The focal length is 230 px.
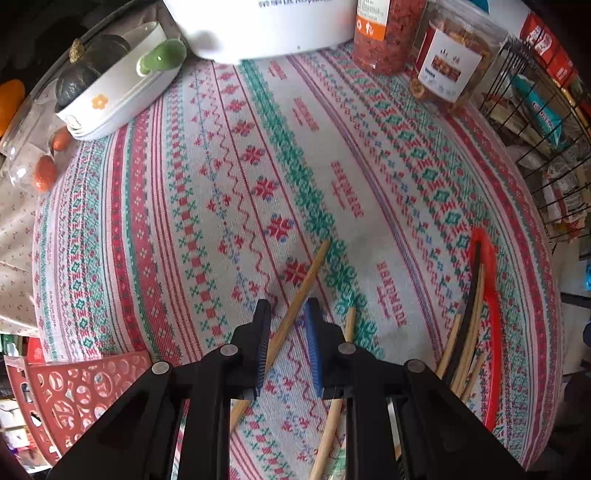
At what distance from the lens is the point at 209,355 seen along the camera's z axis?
0.072 metres

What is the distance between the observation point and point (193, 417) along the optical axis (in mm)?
45

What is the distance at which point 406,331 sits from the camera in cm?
11.7

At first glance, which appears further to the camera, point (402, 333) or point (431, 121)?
point (431, 121)

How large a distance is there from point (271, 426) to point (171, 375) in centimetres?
8.9

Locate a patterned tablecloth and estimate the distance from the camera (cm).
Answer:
(369, 147), 14.5 cm

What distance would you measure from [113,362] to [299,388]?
0.375ft

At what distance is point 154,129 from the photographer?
167 mm

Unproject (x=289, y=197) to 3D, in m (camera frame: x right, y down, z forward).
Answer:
(0.000, -0.033, 0.141)

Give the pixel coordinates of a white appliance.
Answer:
[258,26]

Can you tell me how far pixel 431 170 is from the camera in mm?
138

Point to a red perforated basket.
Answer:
(74, 391)

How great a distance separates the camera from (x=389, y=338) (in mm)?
118

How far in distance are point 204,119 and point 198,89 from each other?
5.4cm

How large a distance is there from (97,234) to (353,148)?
0.225 meters

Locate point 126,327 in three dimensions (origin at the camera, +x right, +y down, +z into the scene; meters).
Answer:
(-0.121, 0.059, 0.131)

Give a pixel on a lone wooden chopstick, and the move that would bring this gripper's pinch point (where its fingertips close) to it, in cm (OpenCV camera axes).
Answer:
(306, 280), offset (1.0, -1.7, 0.0)

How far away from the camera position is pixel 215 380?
6.1cm

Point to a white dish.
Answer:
(122, 92)

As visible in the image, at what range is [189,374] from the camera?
0.067 metres

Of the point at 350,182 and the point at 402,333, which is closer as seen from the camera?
the point at 402,333
